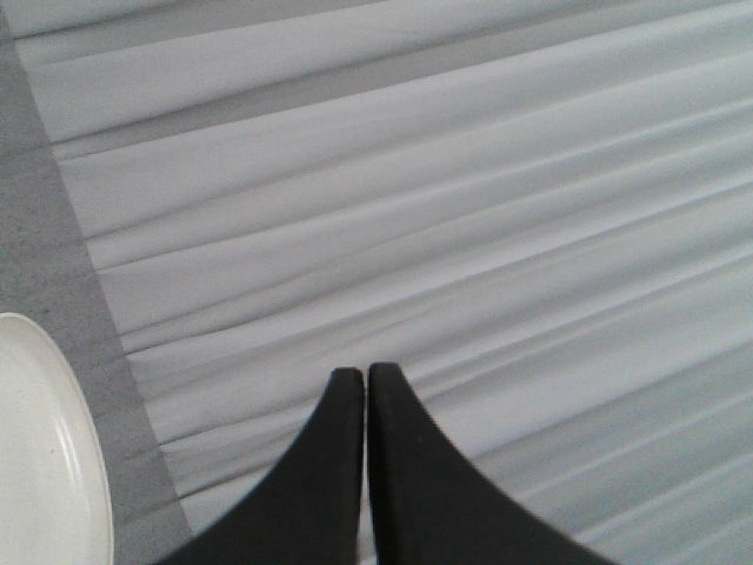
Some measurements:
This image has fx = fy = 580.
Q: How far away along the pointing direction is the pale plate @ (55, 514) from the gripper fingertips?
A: 212 millimetres
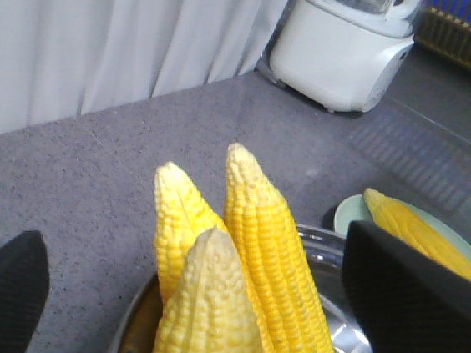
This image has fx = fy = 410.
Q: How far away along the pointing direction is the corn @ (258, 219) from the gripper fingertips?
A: 95 millimetres
